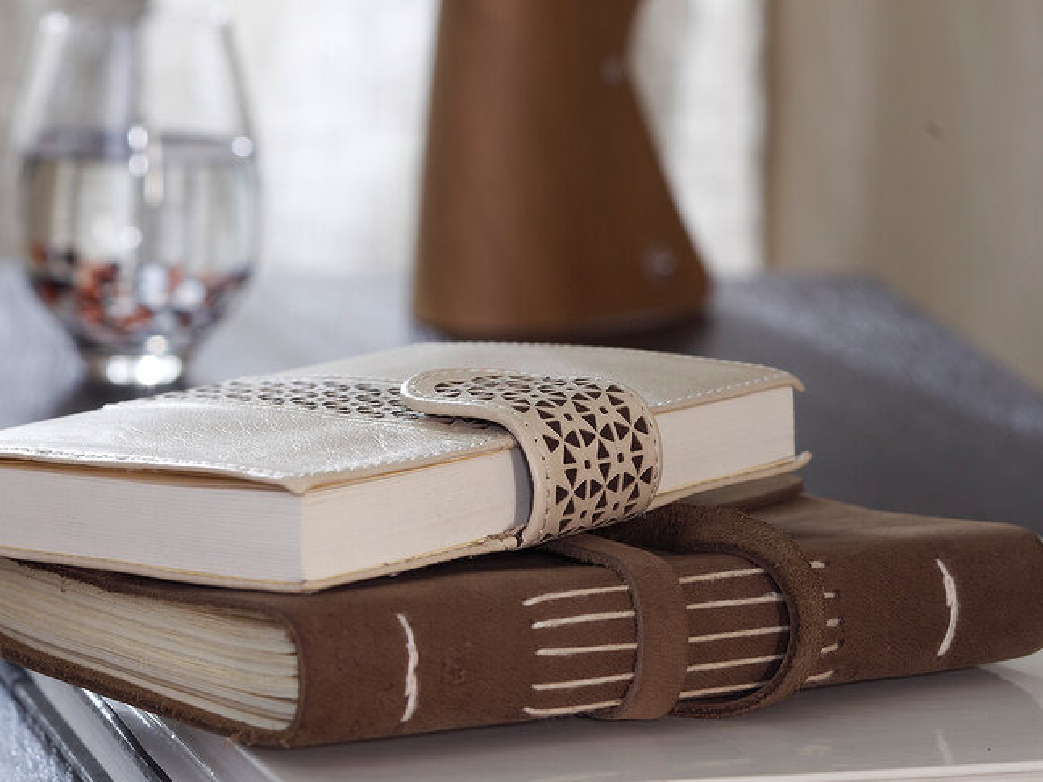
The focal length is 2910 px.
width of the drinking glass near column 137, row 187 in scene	76 mm
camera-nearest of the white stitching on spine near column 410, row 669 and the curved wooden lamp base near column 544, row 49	The white stitching on spine
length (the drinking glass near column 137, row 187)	119 mm
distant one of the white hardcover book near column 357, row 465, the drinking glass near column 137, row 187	The drinking glass
